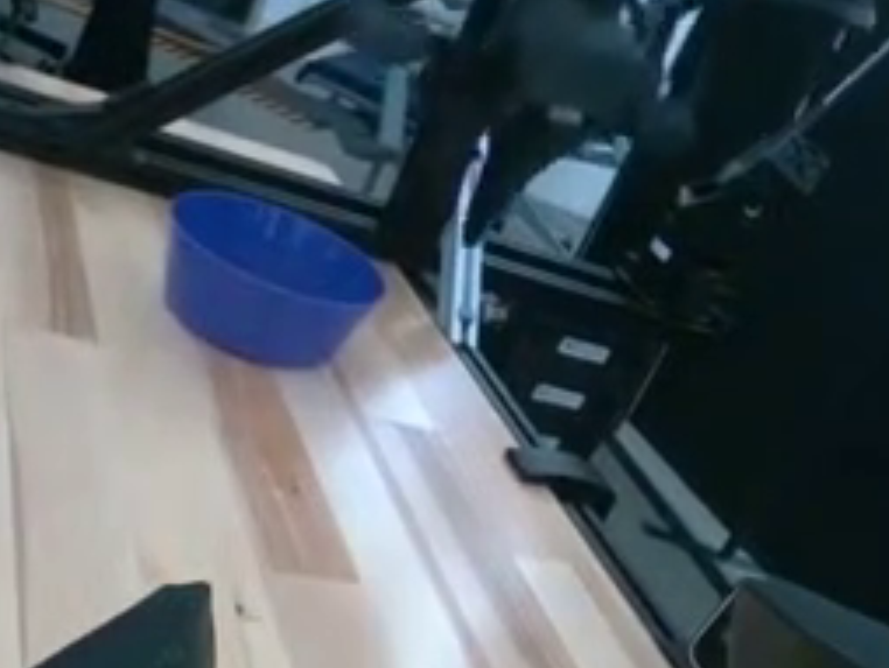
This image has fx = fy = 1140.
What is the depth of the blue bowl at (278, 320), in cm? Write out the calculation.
Actual span: about 9.9 cm
Edges: (174, 248), (359, 322)
Span in pixels = sqrt((359 - 174)^2 + (322 - 248)^2) = 199 px
Depth = focal length * actual span / span in pixels = 1140 * 9.9 / 199 = 56.7 cm
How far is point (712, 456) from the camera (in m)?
2.838
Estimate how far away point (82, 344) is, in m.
0.520
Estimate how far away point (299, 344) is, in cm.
57.3
